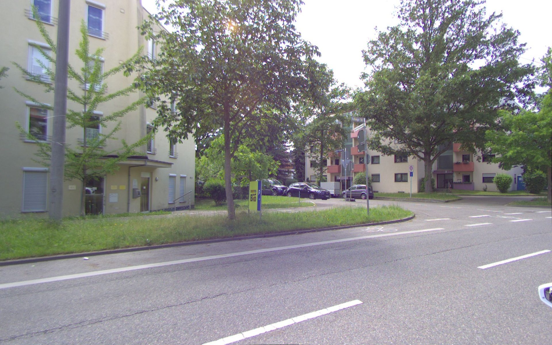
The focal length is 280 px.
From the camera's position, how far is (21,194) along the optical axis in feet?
44.4

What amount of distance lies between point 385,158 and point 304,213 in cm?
3453

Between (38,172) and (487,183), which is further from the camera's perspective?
(487,183)

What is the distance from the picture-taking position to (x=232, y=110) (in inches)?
405

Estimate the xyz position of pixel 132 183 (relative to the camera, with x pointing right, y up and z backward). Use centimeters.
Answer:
(-859, -50, -1670)

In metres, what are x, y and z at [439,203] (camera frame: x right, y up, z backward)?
(11.13, -1.91, -19.51)

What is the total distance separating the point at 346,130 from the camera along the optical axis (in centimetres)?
3897

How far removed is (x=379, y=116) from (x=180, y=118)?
26.5 m

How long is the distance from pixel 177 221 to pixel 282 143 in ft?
134

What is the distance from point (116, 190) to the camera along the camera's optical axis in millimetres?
15925

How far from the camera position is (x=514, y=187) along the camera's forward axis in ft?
124

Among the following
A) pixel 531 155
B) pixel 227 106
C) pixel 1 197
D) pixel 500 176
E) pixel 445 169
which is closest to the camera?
pixel 227 106

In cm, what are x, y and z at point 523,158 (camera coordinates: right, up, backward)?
(2107, 135, -2435)

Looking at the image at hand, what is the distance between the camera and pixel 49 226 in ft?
25.1

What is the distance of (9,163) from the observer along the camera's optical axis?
13.2m

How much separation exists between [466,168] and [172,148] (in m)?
39.5

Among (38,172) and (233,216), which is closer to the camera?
(233,216)

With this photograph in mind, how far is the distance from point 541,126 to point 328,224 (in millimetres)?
19036

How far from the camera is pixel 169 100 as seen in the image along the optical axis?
8.54m

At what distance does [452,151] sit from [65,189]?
44872mm

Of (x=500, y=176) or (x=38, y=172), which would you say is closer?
(x=38, y=172)

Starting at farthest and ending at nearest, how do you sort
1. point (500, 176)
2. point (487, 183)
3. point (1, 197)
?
point (487, 183) > point (500, 176) > point (1, 197)

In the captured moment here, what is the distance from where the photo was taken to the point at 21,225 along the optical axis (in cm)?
724
